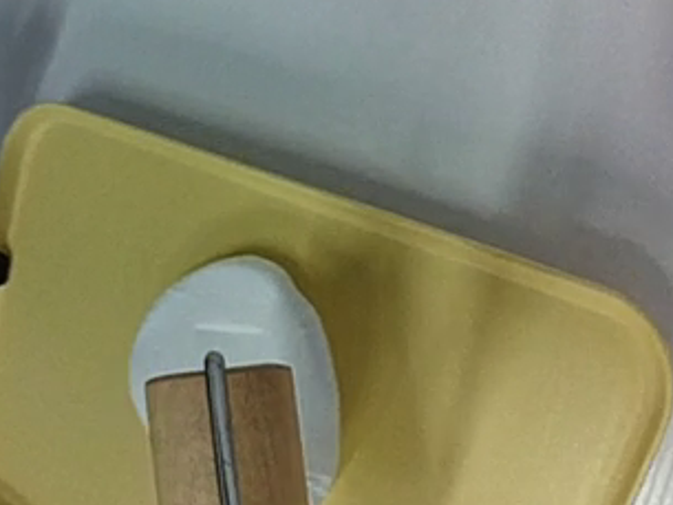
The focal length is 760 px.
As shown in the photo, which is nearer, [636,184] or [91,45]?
[636,184]

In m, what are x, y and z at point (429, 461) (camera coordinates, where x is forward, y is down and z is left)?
(0.266, 0.075, -0.034)

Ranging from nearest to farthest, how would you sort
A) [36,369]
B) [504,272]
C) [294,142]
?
[504,272] < [294,142] < [36,369]

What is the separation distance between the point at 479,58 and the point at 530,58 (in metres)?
0.019

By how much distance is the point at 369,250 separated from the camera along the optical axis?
0.280m

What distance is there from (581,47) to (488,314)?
0.098 meters

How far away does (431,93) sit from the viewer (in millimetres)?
272

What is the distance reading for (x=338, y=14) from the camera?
29.0cm

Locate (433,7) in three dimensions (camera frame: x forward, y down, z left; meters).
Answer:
(0.273, -0.091, -0.037)

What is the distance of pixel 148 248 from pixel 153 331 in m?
0.050

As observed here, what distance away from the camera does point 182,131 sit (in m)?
0.321

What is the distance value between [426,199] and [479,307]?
4.3 centimetres

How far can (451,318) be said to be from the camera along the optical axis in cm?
26.5

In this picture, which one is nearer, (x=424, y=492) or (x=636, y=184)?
(x=636, y=184)

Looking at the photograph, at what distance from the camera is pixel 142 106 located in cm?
33.2

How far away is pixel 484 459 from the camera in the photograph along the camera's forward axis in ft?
0.844

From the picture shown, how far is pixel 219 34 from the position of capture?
0.315 metres

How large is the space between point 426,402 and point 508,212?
7.2cm

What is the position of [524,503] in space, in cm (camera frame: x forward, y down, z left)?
(25.0, 8.7, -6.6)

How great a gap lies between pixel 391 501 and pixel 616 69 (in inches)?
6.78

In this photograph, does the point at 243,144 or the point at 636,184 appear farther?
the point at 243,144

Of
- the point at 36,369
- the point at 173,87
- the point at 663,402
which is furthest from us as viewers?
the point at 36,369

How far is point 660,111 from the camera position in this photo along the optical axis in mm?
236
